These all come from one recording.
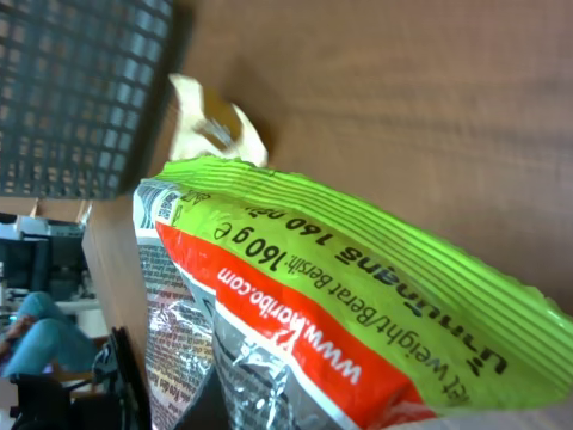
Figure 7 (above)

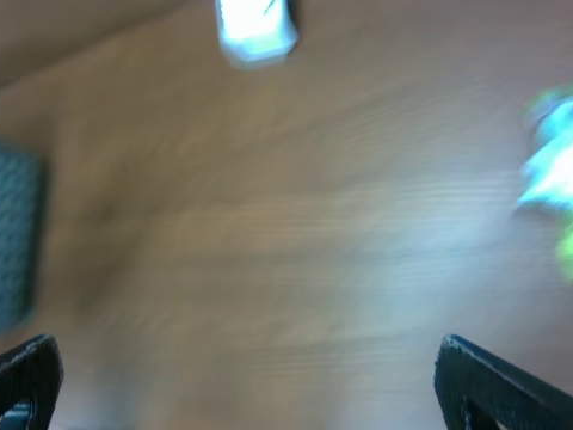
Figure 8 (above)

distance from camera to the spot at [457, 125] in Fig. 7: 24.1 centimetres.
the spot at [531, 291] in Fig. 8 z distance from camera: 39.8 centimetres.
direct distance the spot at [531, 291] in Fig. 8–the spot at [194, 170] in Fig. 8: 45.2 centimetres.
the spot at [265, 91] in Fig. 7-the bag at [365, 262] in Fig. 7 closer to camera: The bag at [365, 262] in Fig. 7.
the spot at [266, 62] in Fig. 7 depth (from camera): 40.9 centimetres.
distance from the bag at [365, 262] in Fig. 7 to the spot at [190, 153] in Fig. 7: 38.7 centimetres.
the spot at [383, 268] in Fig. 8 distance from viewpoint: 45.7 centimetres.
